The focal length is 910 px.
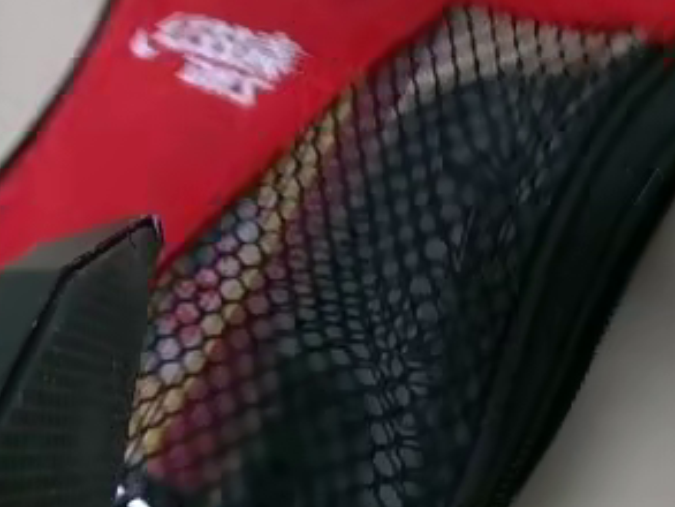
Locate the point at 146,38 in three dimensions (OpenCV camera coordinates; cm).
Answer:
(-3.8, -4.4, 18.1)

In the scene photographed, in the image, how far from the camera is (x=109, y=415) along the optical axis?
0.087m

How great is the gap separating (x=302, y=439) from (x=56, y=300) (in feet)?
0.240

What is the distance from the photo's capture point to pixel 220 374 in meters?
0.149

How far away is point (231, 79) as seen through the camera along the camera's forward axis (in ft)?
0.555

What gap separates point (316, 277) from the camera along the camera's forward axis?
15.0 centimetres

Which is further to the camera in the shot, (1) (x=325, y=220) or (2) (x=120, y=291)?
(1) (x=325, y=220)

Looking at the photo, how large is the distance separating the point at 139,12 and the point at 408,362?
0.094 metres

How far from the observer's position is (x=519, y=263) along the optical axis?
0.463 feet

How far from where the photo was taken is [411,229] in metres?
0.148

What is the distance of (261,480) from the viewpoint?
142 mm

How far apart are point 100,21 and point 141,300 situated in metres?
0.112

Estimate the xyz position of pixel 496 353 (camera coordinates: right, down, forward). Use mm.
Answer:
(24, 15, 139)

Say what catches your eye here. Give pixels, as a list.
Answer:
- mesh [346, 307]

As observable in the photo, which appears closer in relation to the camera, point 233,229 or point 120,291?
point 120,291

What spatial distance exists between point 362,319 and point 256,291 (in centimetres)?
1.9

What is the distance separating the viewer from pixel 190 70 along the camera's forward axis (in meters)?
0.174
